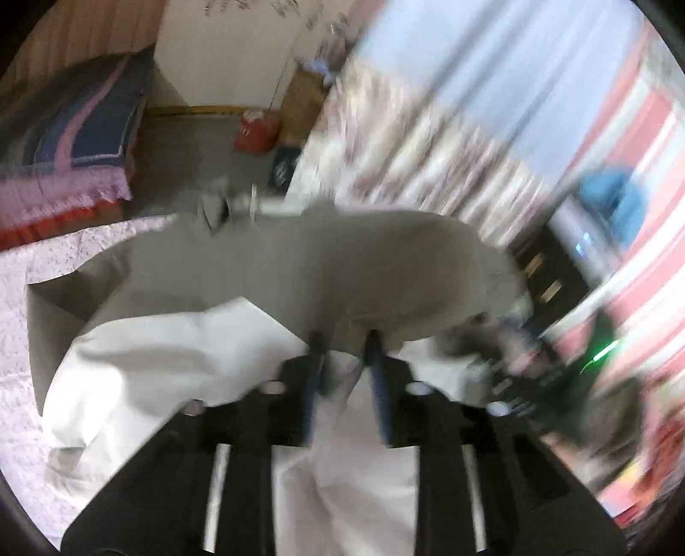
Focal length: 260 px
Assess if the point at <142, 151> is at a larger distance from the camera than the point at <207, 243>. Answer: yes
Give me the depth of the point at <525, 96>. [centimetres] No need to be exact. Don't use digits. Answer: forty-two centimetres
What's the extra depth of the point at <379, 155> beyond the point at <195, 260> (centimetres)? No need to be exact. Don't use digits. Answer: twenty-six centimetres
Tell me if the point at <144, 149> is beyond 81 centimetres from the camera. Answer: yes
